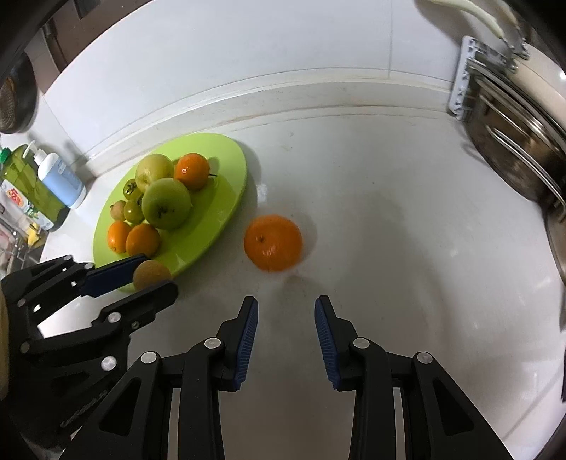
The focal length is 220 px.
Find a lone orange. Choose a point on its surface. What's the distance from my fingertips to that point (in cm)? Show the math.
Where the fingertips would meet: at (287, 303), depth ≈ 12.9 cm
Lone orange: at (273, 242), depth ≈ 14.4 cm
Forward = object depth − fingertip depth = 14.4 − 12.9 = 1.5 cm
Right of the fingertips ≈ -0.9 cm
Down from the fingertips ≈ -3.7 cm
Straight-line distance = √(forward² + right² + down²) = √(1.5² + (-0.9)² + (-3.7)²) = 4.1 cm
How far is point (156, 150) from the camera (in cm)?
25.8
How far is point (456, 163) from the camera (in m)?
0.20
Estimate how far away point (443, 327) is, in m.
0.13
